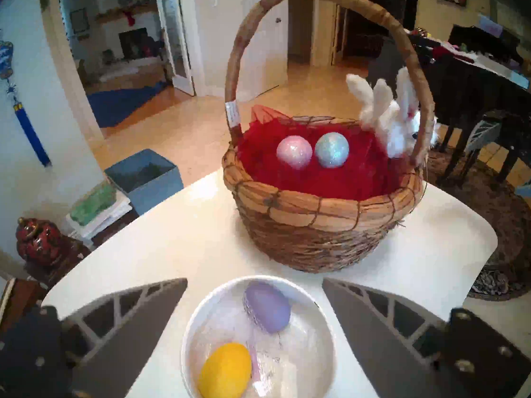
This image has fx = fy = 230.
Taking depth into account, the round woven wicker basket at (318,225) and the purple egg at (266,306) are nine centimetres apart.
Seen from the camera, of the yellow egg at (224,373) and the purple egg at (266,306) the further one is the purple egg.
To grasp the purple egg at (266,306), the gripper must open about five centimetres.
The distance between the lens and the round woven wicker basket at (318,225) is twenty-one centimetres.
